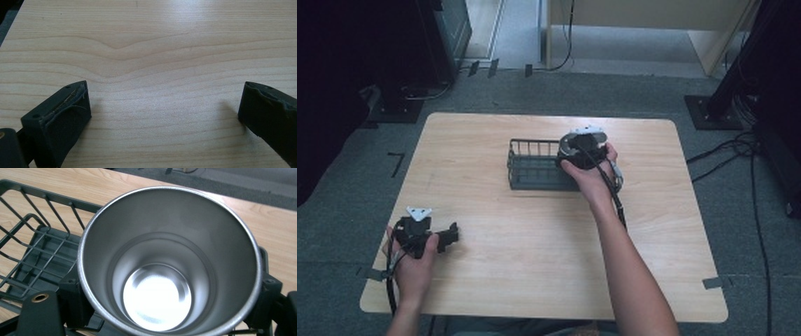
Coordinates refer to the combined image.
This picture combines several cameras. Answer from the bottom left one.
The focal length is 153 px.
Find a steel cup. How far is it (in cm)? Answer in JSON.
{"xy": [168, 269], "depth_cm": 12.0}
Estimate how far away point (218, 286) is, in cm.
7.8
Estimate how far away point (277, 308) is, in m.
0.062
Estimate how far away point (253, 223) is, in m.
0.253
